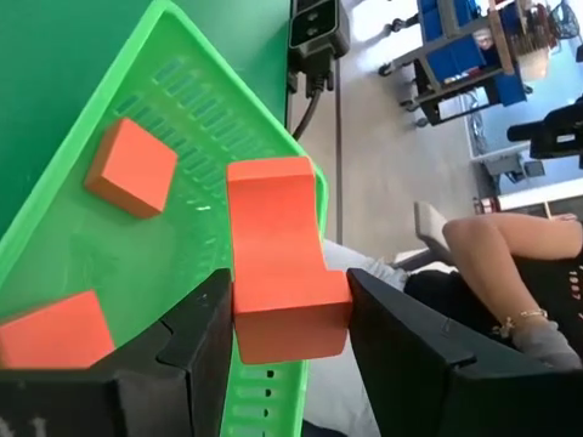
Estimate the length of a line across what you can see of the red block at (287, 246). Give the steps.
Physical size ≈ 6.2 cm
Opposite edges: (281, 158), (296, 359)
Size in the image = √((296 - 281)² + (359 - 158)²) = 202 px
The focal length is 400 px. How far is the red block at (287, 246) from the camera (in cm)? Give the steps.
Distance from the camera = focal length · physical size / size in the image = 400 · 6.2 / 202 = 12.3 cm
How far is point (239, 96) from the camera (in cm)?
15.9
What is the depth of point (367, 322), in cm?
8.5
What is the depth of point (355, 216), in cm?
197.4
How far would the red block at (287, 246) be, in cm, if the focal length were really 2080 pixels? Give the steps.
Distance from the camera = focal length · physical size / size in the image = 2080 · 6.2 / 202 = 63.8 cm
